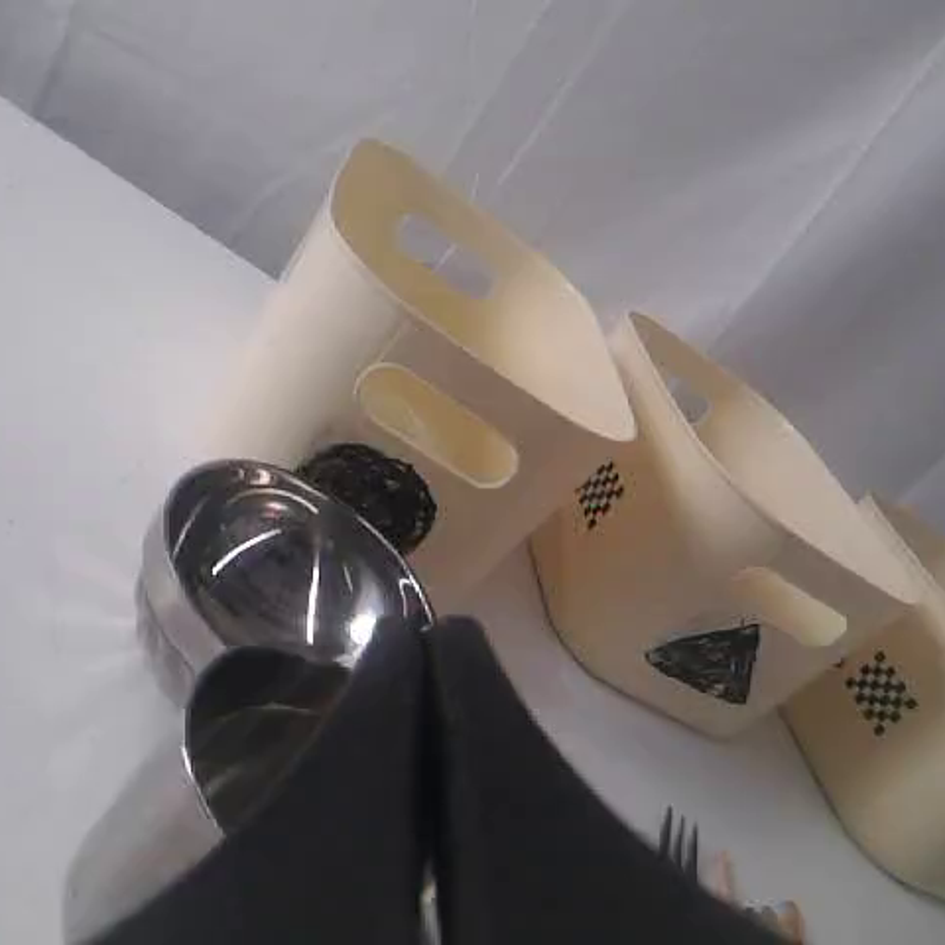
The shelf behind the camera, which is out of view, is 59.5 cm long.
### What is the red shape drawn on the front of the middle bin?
The shape on the middle bin is black, not red, and it is a scribbled triangle.

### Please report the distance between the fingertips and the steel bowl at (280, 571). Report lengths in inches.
about 10.4 inches

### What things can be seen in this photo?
There are three cream bins with black markings, shiny metal bowls or cups, a fork, part of some other small items, dark gripper fingers, a white surface and a pale curtain-like backdrop.

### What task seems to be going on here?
The gripper seems to be handling shiny metal dishes near the bins, perhaps to sort items into them.

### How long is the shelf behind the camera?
59.5 cm

